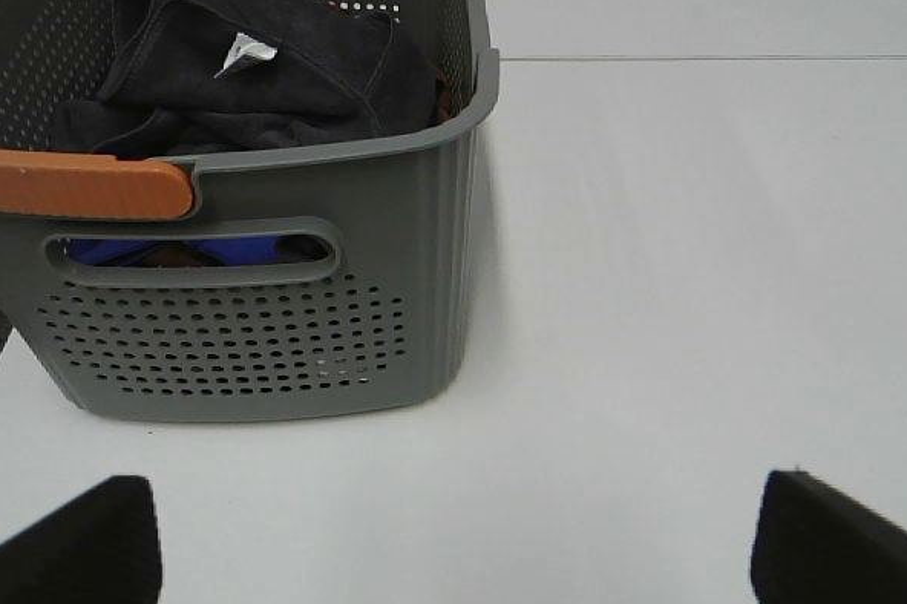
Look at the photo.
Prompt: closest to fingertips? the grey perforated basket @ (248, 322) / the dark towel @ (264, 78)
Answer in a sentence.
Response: The grey perforated basket is the nearer one.

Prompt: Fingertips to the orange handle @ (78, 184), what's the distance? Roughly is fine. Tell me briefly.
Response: 23 centimetres from the fingertips.

